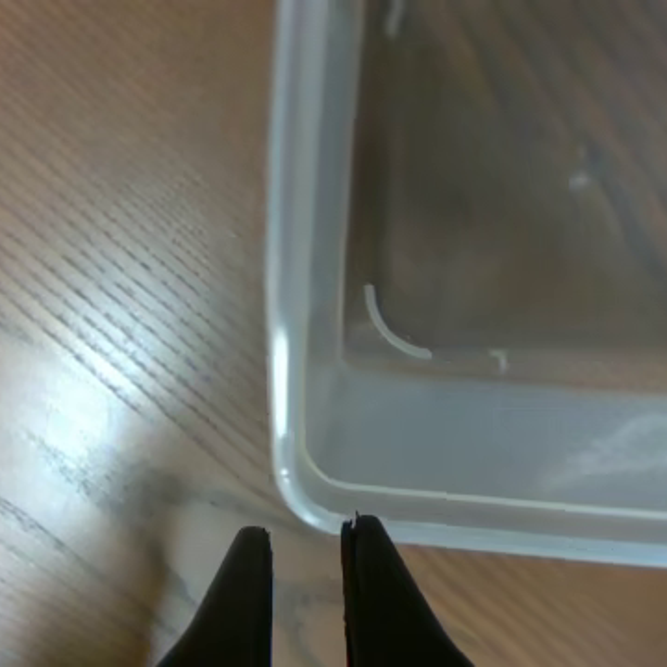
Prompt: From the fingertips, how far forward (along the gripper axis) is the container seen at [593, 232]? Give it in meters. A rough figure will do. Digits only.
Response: 0.17

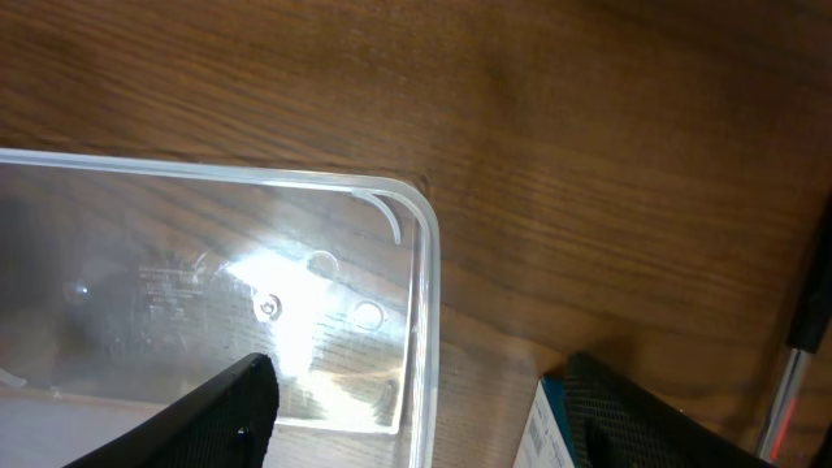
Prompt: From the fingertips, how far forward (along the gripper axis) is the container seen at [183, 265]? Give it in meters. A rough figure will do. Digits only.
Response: 0.15

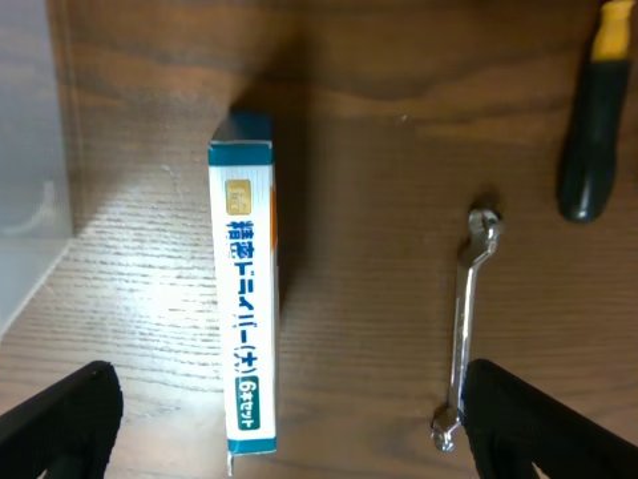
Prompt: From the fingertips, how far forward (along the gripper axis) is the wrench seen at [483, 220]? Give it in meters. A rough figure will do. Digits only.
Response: 0.14

